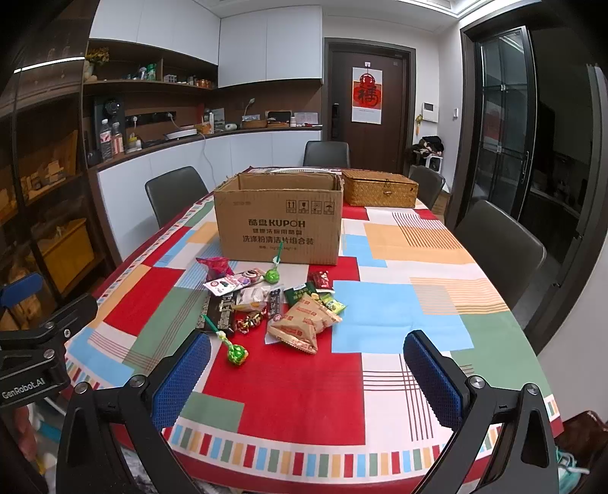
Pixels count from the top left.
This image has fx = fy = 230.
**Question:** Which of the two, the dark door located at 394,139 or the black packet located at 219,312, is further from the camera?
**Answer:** dark door

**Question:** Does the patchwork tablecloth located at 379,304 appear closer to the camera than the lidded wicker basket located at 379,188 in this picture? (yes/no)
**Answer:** Yes

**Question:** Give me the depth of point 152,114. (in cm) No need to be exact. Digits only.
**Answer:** 129

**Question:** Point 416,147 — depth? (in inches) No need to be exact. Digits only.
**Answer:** 81

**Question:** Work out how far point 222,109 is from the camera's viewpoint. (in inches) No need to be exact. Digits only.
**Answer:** 81

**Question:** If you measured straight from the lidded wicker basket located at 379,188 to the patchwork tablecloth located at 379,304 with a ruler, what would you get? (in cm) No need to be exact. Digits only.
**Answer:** 49

